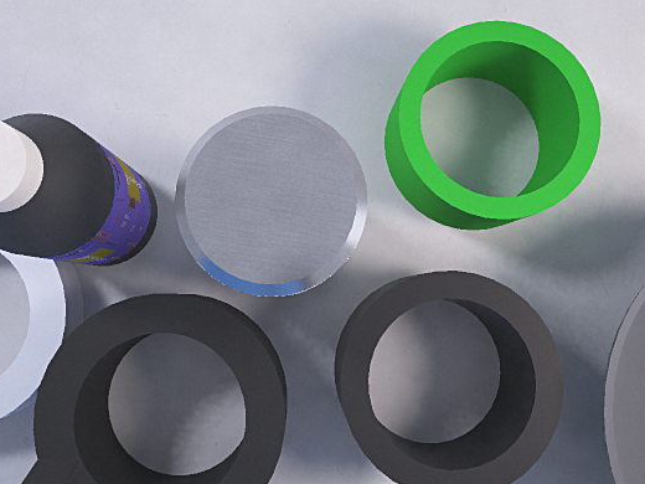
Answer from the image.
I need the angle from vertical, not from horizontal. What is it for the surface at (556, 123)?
0 degrees
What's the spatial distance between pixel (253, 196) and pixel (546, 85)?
18.3 cm
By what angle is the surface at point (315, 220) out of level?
0 degrees
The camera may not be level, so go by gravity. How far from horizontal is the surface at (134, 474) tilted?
90 degrees
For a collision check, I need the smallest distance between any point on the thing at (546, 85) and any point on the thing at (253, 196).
3.5 cm
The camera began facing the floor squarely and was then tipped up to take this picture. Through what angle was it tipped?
6 degrees
